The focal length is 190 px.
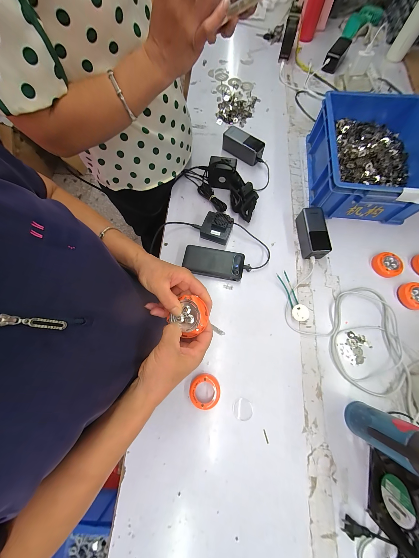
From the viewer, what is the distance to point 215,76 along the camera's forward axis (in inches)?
29.07

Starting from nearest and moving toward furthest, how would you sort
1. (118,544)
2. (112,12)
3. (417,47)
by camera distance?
1. (112,12)
2. (118,544)
3. (417,47)

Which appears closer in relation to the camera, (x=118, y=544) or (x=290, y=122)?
(x=118, y=544)

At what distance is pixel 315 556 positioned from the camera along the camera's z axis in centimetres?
33.9

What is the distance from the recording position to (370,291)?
48.5 centimetres

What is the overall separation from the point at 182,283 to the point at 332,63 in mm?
1201

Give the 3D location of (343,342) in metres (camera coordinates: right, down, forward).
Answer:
(0.319, 0.151, 0.451)

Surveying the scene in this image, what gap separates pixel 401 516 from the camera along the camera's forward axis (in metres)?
0.303

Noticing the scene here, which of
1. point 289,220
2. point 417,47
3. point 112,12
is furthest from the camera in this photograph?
point 417,47

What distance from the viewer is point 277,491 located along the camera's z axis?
1.209 feet

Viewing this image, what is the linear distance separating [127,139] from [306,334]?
601mm

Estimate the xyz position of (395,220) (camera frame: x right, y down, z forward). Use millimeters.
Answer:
(537, -168, 545)

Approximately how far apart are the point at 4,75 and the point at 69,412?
0.415 m

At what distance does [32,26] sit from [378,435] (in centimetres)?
76.4

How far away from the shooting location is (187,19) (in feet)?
0.874

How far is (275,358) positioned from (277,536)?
30.6 centimetres

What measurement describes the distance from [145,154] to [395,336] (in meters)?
0.734

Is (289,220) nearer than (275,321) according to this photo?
No

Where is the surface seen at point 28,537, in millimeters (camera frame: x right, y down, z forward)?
(-173, 248, 181)

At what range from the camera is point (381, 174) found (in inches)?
20.52

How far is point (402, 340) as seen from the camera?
448mm

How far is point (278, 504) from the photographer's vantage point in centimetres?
36.3

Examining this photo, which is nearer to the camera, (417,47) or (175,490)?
(175,490)
